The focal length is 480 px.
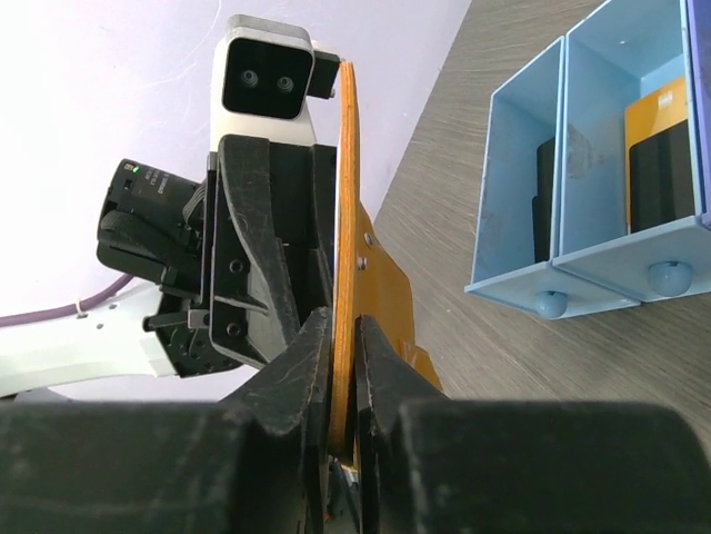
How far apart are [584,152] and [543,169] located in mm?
76

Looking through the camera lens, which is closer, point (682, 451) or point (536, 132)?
point (682, 451)

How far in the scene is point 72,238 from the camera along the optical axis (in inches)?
26.66

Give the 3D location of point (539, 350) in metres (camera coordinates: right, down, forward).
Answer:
(0.133, 0.061, 0.348)

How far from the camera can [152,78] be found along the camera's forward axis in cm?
63.5

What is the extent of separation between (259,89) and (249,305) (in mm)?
111

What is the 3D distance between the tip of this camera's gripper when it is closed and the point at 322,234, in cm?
7.4

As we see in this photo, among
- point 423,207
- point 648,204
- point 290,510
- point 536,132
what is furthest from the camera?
point 423,207

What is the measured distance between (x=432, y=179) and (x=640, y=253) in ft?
1.211

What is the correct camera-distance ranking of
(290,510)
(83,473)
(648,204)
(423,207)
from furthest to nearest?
(423,207) > (648,204) > (290,510) > (83,473)

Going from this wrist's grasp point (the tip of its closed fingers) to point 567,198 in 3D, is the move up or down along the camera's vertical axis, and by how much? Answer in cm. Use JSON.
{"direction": "up", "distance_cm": 5.6}

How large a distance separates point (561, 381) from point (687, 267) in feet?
0.395

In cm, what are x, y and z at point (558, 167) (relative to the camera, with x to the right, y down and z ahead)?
(11.9, -5.8, 28.1)

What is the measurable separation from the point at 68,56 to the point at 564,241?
639mm

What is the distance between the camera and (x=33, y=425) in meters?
0.033

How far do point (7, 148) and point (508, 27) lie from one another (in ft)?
2.100

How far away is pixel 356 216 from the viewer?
0.116m

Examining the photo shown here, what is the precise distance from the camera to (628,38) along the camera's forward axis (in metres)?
0.306

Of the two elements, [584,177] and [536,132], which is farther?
[536,132]

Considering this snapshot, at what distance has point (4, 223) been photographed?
64.9 centimetres

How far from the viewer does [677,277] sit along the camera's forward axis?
23.3 cm

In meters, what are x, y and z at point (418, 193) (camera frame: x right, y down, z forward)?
(0.079, -0.093, 0.606)

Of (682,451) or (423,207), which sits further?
(423,207)

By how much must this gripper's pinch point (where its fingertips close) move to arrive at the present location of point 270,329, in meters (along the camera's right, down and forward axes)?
(-0.031, 0.008, 0.044)

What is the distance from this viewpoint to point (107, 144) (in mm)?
647

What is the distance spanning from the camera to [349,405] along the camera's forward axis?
94 mm

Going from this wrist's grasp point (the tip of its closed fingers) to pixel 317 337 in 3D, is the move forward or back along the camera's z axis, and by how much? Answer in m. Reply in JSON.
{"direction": "back", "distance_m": 0.031}
